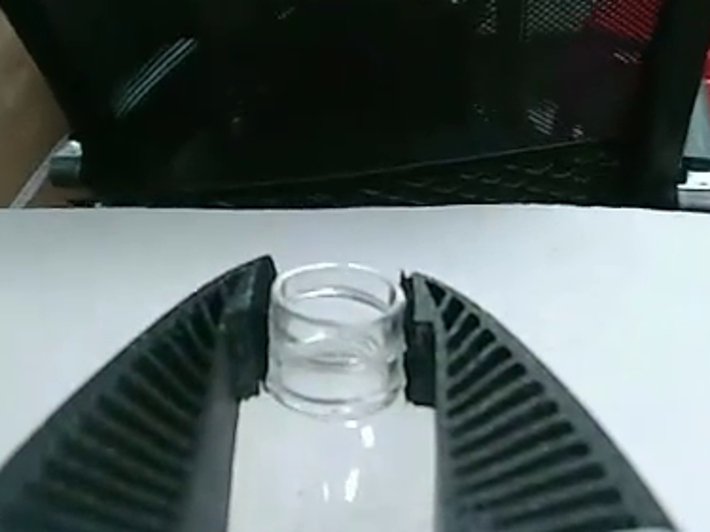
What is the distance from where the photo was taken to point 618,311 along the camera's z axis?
0.383 metres

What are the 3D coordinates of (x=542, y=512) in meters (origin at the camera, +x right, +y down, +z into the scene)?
(0.020, 0.026, 0.091)

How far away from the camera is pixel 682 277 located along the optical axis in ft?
1.302

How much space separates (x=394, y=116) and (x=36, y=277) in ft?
1.011

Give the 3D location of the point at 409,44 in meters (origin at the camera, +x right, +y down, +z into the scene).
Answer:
(0.039, -0.157, 0.597)

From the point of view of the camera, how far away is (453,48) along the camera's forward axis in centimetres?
59.7

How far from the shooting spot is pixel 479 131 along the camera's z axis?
25.66 inches

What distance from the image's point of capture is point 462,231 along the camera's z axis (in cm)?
44.1

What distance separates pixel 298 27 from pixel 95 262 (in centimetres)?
24.0

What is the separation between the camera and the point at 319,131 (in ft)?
2.190

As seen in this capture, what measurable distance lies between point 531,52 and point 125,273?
323 mm

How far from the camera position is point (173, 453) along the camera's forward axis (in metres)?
0.103

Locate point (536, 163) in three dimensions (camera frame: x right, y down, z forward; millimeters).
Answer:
(143, -80, 666)

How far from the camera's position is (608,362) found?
358 millimetres

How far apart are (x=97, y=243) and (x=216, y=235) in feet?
0.215

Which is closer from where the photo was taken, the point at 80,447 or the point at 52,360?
the point at 80,447

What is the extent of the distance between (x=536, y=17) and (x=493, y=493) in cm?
53.1

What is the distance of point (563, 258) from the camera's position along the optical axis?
0.416 metres

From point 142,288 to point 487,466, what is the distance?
35.5cm
